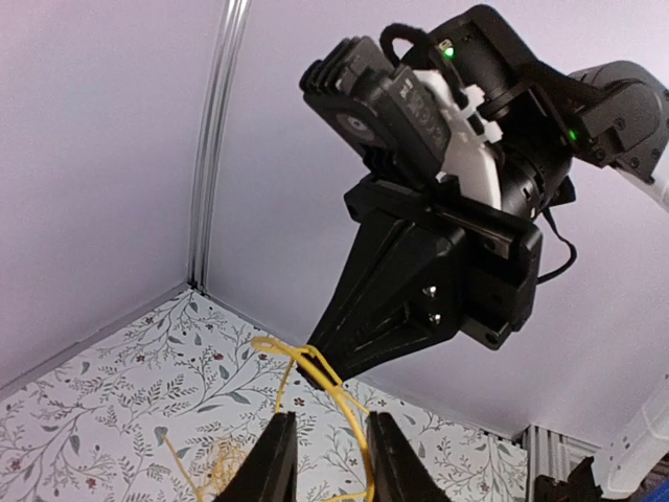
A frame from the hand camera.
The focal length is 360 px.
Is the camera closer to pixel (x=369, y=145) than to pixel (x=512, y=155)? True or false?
true

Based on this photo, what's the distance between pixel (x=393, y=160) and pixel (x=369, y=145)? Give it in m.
0.012

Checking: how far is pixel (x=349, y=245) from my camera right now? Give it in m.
0.573

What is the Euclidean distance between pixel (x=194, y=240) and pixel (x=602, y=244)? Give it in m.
0.717

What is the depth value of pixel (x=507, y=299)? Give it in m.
0.141

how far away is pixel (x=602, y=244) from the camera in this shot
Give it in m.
0.411

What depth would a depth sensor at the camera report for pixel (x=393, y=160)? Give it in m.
0.122

